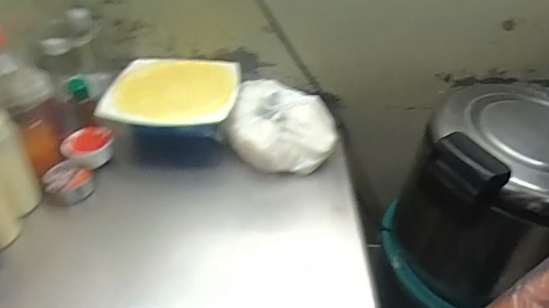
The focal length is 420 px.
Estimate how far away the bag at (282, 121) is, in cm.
83.8
